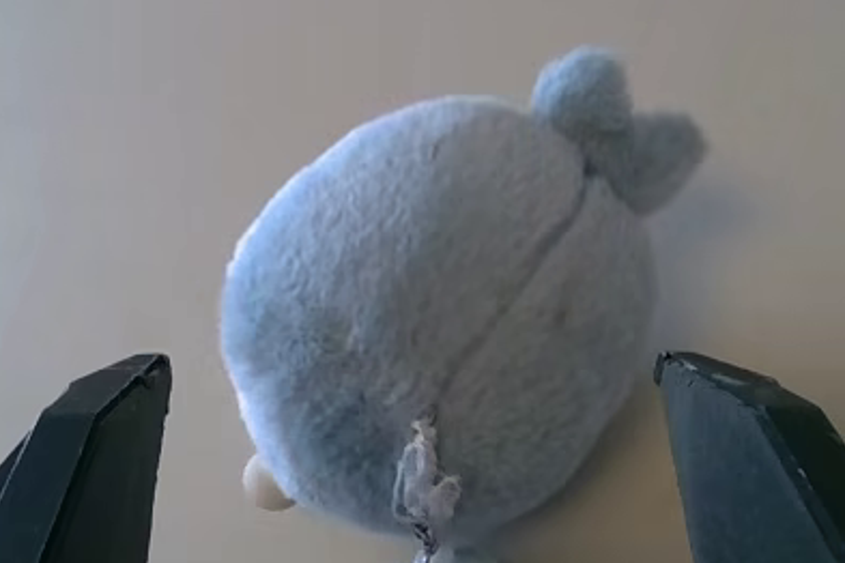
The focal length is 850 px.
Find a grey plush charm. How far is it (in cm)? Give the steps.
Pixel: (437, 301)
Opposite edges: (375, 527), (497, 102)
Span in the image = sqrt((497 - 375)**2 + (527 - 102)**2) = 442 px
Physical span ~ 8.1 cm
Distance = focal length * physical span / span in the image = 850 * 8.1 / 442 = 15.6 cm
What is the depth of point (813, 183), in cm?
19.4
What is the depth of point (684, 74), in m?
0.222
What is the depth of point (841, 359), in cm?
17.2
